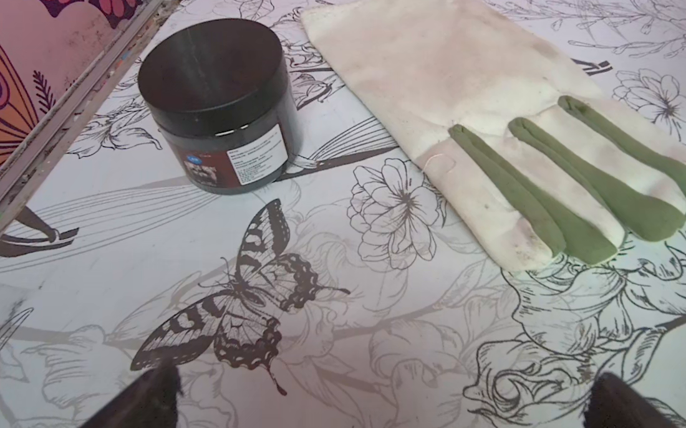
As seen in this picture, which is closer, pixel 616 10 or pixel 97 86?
pixel 616 10

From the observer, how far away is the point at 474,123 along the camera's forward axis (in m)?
0.232

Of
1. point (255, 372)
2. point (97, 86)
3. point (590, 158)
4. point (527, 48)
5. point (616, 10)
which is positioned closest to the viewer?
point (255, 372)

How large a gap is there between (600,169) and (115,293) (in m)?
0.243

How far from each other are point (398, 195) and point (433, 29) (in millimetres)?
137

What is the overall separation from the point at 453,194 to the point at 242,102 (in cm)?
10.9

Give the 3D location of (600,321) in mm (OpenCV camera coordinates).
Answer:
(110, 42, 176)

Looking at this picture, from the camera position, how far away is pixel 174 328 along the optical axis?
19.8 centimetres

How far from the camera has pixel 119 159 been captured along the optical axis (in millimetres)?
257

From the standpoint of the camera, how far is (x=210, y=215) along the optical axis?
0.228 m

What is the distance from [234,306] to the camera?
7.85 inches

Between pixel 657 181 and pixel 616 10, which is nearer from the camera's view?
pixel 657 181

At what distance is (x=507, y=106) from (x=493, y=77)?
0.024 m

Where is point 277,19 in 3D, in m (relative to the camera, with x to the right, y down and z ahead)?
(-0.051, -0.147, 0.326)

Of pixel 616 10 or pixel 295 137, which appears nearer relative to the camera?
pixel 295 137

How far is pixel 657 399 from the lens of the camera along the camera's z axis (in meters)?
0.159

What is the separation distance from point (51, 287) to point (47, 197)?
0.189ft

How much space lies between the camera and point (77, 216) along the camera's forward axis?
0.778 ft

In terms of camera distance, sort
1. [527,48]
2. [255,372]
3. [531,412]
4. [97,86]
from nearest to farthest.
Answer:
[531,412], [255,372], [527,48], [97,86]

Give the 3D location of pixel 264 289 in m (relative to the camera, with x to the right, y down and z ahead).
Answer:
(-0.035, 0.031, 0.203)

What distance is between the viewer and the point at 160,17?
37.1 centimetres

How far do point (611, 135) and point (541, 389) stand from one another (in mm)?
134

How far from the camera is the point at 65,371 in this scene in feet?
0.634
